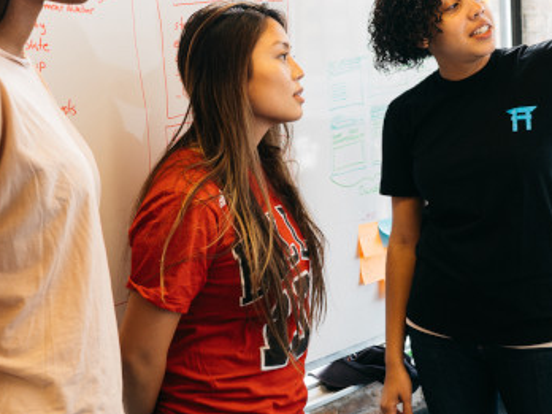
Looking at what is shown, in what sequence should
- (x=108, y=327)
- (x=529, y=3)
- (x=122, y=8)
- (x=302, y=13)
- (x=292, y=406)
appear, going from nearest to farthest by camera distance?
(x=108, y=327)
(x=292, y=406)
(x=122, y=8)
(x=302, y=13)
(x=529, y=3)

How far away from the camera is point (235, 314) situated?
169 centimetres

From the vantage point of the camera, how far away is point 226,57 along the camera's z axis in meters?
1.75

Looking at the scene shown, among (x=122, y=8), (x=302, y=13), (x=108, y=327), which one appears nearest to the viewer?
(x=108, y=327)

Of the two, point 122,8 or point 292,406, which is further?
point 122,8

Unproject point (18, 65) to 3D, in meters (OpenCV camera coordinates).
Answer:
(-0.31, -0.17, 1.32)

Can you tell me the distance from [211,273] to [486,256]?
1.59 feet

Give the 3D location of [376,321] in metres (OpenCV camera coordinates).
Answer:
(0.27, 0.30, 2.80)

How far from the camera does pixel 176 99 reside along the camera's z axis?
7.24ft

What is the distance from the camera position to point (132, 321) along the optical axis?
5.45ft

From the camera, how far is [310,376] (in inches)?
129

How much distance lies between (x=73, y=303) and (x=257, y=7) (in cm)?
74

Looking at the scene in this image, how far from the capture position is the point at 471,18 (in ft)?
6.09

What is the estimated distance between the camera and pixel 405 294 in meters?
2.04

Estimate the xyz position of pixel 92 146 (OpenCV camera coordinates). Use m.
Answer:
(-0.34, -0.11, 2.05)

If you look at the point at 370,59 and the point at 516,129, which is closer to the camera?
the point at 516,129

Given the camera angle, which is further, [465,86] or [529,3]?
[529,3]

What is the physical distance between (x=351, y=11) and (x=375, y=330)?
84 cm

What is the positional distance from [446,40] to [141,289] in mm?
698

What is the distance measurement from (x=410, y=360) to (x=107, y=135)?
158cm

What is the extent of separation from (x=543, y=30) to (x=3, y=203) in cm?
316

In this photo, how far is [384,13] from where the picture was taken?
1999mm

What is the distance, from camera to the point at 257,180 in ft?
5.81
